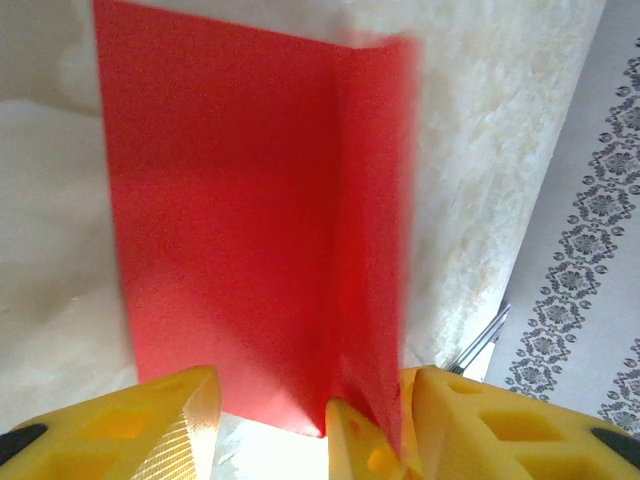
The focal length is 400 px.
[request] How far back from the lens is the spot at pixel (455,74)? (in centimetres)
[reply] 22 centimetres
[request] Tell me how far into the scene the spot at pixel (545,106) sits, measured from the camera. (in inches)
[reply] 16 inches
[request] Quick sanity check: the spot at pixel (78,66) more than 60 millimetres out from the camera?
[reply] Yep
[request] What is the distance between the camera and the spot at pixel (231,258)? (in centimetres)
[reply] 13 centimetres
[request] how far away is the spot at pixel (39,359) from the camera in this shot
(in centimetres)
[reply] 10 centimetres
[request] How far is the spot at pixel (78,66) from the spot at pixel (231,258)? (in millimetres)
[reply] 70 millimetres
